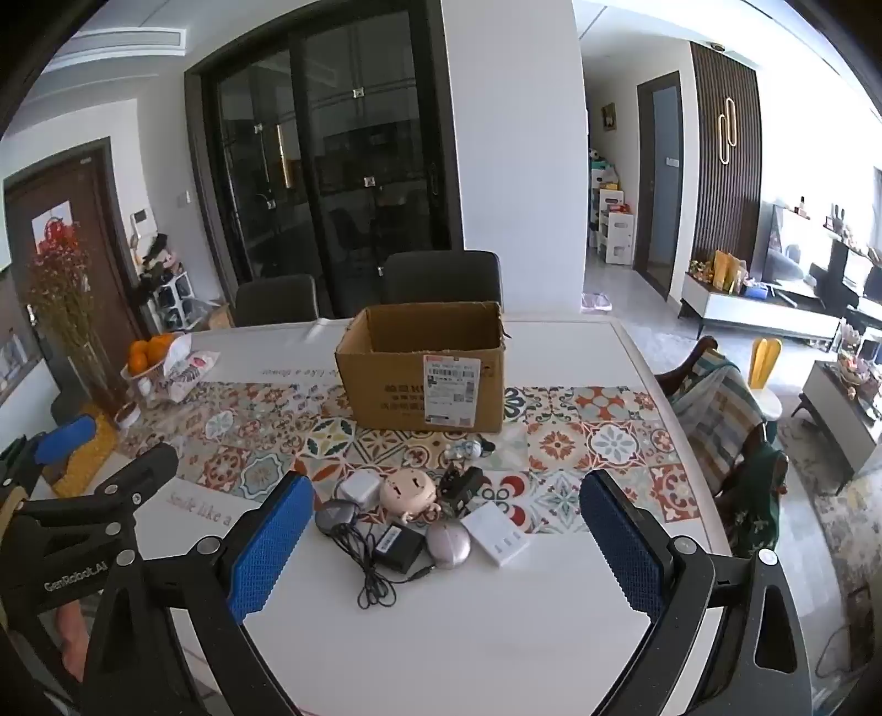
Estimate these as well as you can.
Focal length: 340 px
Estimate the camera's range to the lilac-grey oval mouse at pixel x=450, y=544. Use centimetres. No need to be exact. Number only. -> 33
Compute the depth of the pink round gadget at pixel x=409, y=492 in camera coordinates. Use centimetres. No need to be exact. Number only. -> 39
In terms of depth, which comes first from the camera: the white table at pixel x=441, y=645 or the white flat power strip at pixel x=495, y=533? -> white table
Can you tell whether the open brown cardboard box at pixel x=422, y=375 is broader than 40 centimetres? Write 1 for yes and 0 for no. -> 0
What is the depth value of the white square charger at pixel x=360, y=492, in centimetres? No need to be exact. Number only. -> 40
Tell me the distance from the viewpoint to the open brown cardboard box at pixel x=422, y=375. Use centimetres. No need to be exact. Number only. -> 45
